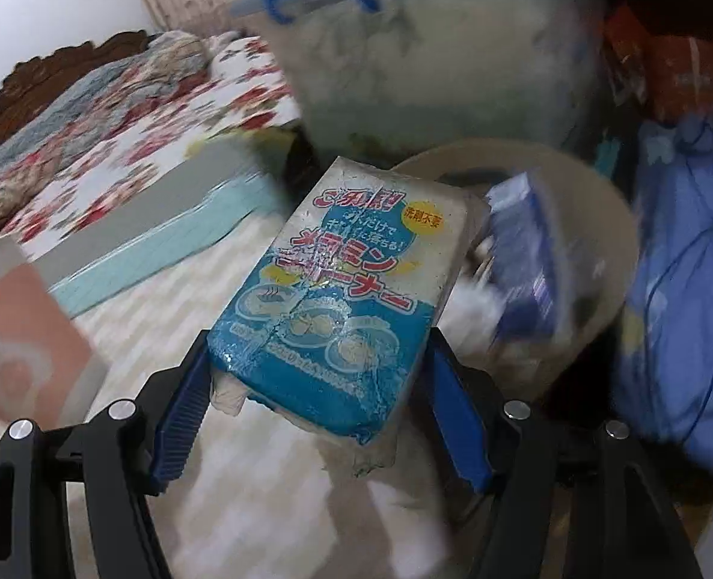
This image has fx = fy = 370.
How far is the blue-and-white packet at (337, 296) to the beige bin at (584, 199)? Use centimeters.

24.9

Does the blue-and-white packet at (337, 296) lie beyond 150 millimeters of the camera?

no

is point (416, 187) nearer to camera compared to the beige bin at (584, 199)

yes

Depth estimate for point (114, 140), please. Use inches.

42.0

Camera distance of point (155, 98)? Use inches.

46.8

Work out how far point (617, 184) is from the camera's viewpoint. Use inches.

19.7

